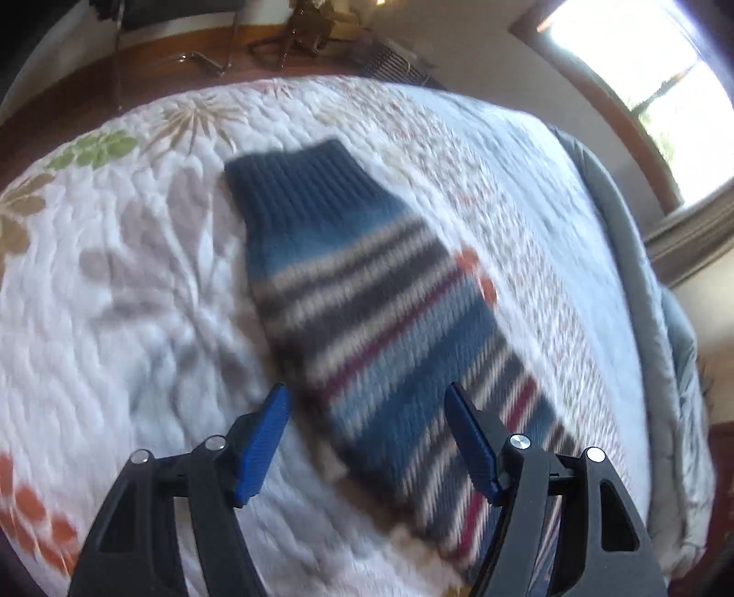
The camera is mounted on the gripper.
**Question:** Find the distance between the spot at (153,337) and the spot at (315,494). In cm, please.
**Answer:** 10.5 cm

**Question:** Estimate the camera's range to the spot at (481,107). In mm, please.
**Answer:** 491 mm

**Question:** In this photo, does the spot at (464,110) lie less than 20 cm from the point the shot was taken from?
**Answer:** No

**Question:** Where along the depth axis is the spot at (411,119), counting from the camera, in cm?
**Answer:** 28.8 cm

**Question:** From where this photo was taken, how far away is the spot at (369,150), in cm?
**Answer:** 22.1 cm

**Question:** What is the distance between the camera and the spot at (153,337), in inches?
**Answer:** 4.0 in

